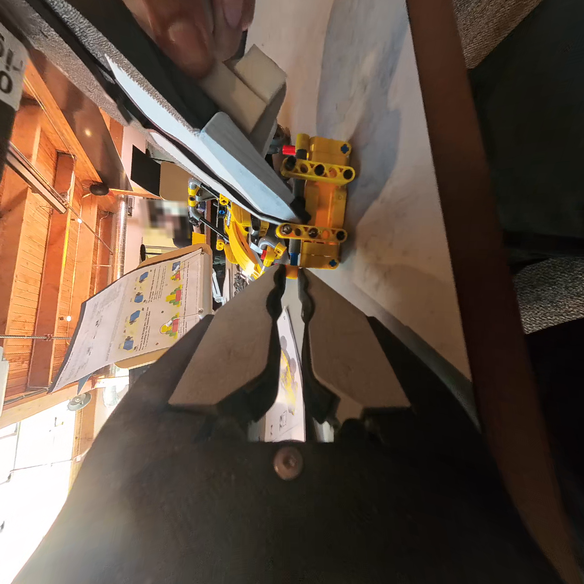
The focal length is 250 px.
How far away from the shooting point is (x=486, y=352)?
0.08 m

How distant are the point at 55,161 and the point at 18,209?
2.04m

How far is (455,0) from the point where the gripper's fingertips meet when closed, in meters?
1.24

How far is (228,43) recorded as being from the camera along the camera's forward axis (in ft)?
0.41

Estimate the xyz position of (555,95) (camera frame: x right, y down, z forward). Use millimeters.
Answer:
(145, -108, 135)

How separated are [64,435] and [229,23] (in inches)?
282.63

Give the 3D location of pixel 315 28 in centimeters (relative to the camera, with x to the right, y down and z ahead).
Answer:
(1.8, -20.3, 18.9)

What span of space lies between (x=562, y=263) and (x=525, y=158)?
2.060 ft

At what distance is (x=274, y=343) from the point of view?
84 millimetres

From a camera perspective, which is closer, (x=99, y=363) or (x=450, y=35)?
(x=450, y=35)

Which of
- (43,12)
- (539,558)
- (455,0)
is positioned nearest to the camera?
(539,558)

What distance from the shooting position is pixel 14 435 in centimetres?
414.3

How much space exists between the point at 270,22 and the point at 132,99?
0.34 meters

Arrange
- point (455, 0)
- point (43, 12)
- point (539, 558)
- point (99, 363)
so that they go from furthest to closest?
point (455, 0) → point (99, 363) → point (43, 12) → point (539, 558)

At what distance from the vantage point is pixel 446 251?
0.279 feet

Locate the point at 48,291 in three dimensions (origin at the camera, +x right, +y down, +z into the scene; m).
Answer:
(-4.518, -0.003, 4.547)

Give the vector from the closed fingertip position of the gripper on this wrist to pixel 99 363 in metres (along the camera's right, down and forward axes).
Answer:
(-0.444, 0.180, 0.413)

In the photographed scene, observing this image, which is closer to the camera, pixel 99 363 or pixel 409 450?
pixel 409 450

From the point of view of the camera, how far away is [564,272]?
0.57 meters

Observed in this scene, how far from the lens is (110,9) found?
80 millimetres

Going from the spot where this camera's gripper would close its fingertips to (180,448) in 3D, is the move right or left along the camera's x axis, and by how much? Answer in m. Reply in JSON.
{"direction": "left", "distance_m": 0.025}

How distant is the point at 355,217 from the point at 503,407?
0.10m

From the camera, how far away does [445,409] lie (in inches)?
2.49

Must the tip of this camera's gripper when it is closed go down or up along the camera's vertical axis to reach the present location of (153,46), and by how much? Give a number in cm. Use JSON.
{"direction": "up", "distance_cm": 7.4}

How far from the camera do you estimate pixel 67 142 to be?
15.480ft

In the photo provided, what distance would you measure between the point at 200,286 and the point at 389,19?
1.863 feet

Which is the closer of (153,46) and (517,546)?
(517,546)
